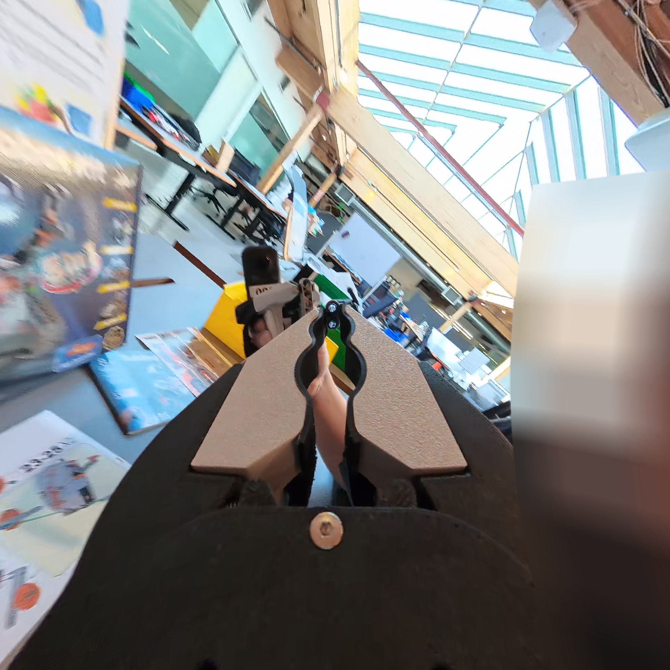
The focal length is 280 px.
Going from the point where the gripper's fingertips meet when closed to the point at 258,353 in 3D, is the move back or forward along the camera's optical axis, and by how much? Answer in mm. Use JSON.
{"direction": "back", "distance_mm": 52}

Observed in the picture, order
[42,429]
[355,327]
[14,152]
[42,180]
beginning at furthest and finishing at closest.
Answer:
[42,429] → [42,180] → [14,152] → [355,327]

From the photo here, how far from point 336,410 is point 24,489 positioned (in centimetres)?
30.9

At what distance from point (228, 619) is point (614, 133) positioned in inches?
269.74

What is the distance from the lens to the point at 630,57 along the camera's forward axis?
5.435 feet

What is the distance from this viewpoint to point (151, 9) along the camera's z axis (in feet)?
11.737

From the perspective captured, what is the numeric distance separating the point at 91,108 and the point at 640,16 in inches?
111.25

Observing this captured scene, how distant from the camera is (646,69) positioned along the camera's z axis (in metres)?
1.661

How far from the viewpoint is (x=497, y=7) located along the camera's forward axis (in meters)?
4.030

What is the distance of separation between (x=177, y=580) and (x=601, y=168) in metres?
7.096

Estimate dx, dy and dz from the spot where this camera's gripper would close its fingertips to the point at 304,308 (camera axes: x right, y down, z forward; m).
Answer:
(-0.023, -0.007, 0.068)

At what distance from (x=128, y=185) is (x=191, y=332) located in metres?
0.288

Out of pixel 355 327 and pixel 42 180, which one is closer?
pixel 355 327

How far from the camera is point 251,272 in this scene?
34.6cm

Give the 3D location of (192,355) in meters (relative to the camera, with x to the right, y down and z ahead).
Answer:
(-0.245, 0.036, 0.483)

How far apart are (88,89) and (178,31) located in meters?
5.838

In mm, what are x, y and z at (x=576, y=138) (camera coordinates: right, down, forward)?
(4117, -3355, 4796)

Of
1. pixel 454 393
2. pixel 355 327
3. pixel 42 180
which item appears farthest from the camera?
pixel 42 180

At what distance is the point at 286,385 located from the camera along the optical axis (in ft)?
0.283

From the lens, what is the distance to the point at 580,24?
1684 mm

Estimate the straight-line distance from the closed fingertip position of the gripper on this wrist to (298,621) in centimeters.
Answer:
12.5

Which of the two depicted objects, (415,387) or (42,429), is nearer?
(415,387)

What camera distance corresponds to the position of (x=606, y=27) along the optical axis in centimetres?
163.2

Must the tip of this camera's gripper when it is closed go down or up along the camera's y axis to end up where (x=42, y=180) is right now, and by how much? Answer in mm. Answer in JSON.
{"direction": "up", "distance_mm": 104}

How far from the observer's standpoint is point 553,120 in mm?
4961

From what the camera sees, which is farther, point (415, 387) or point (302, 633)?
point (415, 387)

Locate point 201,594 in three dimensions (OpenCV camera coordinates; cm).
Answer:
(-2.0, 4.0, 4.3)
